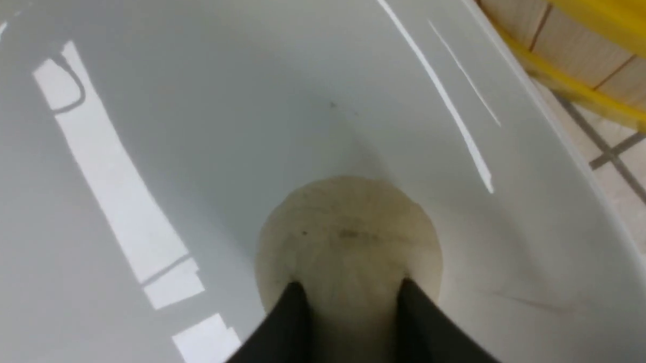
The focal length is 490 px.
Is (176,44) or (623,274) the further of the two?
(176,44)

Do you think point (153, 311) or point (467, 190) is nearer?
point (467, 190)

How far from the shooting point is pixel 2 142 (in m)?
0.191

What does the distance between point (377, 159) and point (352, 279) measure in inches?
1.82

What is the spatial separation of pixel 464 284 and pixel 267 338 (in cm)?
7.1

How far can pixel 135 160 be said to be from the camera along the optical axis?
0.572 feet

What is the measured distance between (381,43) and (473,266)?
7.1 cm

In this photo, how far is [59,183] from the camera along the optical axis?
0.602 feet

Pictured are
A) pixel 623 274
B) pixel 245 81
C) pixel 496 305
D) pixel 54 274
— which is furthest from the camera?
pixel 54 274

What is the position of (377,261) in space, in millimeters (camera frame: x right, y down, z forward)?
(13, 19, 118)

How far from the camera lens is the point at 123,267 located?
17.6 centimetres

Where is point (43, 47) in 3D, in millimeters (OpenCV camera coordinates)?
(-105, -50, 186)

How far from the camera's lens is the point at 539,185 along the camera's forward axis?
0.411 ft

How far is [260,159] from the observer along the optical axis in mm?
160

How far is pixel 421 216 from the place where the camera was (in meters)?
0.140

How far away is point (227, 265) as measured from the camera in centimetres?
16.4

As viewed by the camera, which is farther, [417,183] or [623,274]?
[417,183]

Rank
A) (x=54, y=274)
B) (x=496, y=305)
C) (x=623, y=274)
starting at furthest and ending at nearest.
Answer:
1. (x=54, y=274)
2. (x=496, y=305)
3. (x=623, y=274)

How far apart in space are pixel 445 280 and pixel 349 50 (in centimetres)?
7.5

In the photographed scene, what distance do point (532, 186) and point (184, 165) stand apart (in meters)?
0.111

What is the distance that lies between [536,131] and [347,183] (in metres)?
0.052

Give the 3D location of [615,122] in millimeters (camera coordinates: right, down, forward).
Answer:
(79, -16, 132)

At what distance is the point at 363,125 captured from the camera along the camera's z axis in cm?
14.9
